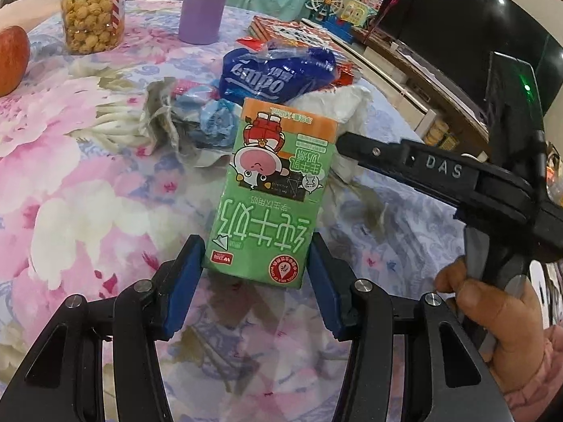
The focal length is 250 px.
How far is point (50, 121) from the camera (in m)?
0.158
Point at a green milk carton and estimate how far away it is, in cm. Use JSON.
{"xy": [274, 193], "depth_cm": 11.0}
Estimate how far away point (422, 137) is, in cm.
110.2
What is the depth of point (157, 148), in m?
0.165
